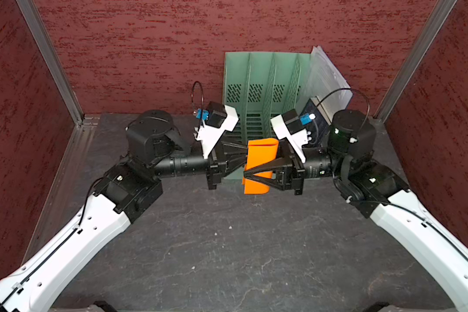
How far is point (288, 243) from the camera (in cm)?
91.6
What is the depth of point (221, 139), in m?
0.553
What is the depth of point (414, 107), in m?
1.073
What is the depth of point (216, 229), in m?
0.941
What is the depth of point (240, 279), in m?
0.853
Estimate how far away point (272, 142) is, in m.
0.558
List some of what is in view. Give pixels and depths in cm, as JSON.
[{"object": "dark blue notebook", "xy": [309, 109], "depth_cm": 104.1}, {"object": "green file organizer", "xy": [264, 85], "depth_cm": 114.8}, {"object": "white paper sheets", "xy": [326, 84], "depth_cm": 98.5}]
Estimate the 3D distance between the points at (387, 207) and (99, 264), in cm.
74.1
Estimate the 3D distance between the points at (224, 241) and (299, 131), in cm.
50.4
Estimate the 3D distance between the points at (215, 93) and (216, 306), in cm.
71.3
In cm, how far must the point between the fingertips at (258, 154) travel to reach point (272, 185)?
6.3
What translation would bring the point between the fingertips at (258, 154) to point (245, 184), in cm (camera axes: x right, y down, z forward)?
-2.2, 5.8, 2.3
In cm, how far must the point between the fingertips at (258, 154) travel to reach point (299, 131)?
8.8
